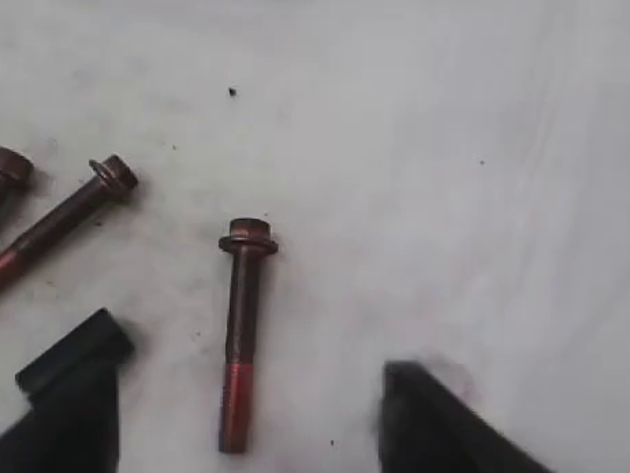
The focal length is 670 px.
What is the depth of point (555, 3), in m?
0.282
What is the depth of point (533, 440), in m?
0.213
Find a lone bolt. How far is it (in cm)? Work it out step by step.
Position in the image: (243, 335)
Opposite edges: (248, 218), (248, 447)
Apparent span = 447 - 218 = 229 px
True span ≈ 7.4 cm
Distance = focal length * true span / apparent span = 670 * 7.4 / 229 = 21.7 cm
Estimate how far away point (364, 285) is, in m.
0.232
